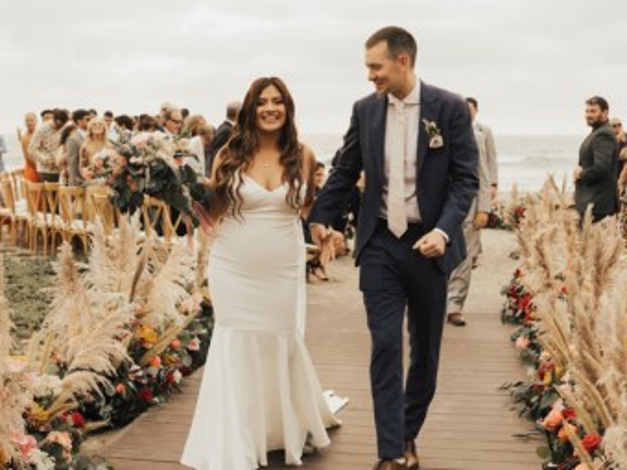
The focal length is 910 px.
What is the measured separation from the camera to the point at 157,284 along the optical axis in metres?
6.23

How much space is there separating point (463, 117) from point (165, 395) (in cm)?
299

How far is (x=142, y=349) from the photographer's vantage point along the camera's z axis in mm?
6176

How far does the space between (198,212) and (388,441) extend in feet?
5.23

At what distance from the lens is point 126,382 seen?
5855 millimetres

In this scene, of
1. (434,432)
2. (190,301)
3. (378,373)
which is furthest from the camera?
(190,301)

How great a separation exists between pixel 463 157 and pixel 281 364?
4.82ft

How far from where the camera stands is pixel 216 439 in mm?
4680

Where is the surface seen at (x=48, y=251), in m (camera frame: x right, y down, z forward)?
(-4.12, 0.26, 14.08)

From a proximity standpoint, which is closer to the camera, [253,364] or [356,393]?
[253,364]

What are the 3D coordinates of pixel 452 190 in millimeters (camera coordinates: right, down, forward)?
(678, -217, 4455)

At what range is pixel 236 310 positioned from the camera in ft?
15.9

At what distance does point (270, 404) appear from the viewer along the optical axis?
497cm

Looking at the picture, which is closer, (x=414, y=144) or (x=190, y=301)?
(x=414, y=144)

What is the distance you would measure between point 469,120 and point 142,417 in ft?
9.42

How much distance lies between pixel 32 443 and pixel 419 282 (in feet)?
6.58

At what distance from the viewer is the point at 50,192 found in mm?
13543

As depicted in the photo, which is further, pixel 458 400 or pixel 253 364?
pixel 458 400

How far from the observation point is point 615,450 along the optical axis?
98.5 inches

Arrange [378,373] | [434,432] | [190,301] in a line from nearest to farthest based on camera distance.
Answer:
[378,373] < [434,432] < [190,301]

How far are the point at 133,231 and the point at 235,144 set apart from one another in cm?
161

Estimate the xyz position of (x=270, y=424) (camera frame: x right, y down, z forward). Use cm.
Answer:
(-24, 103, 502)

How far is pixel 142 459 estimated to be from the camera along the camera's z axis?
5033mm
